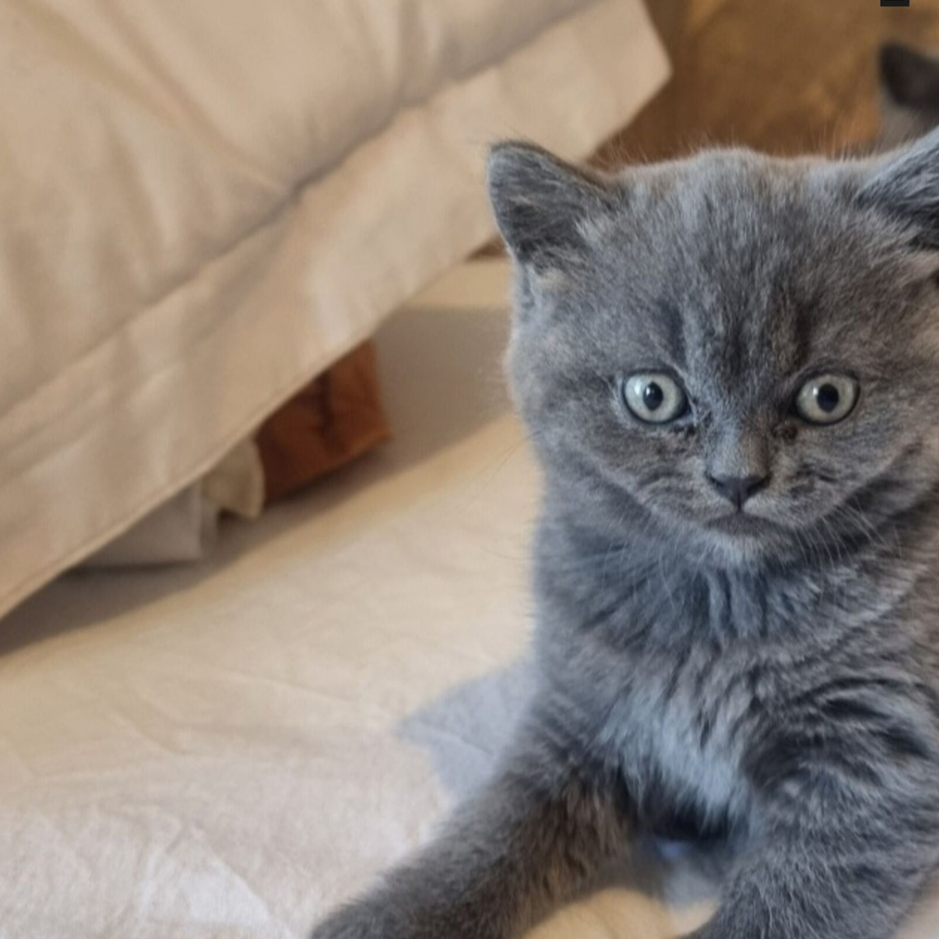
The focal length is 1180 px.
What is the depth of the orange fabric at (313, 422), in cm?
34.4
